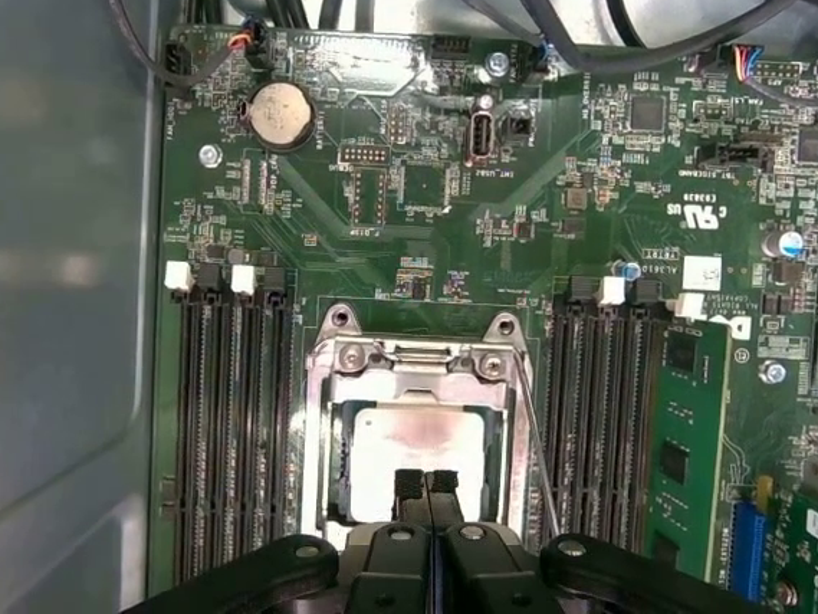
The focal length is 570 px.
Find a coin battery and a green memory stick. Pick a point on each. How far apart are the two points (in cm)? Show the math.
Coin battery: pixel (281, 112), depth ~ 18.5 cm
Green memory stick: pixel (685, 455), depth ~ 17.2 cm
Gap in the image plane ~ 16.5 cm
Depth gap = 18.5 - 17.2 = 1.3 cm
Distance = sqrt(gap in the image plane**2 + depth gap**2) = sqrt(16.5**2 + 1.3**2) = 16.6 cm
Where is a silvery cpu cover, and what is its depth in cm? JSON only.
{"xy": [420, 360], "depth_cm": 18.8}
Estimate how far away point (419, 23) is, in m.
0.204
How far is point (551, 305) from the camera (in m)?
0.193
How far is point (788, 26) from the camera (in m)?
0.202
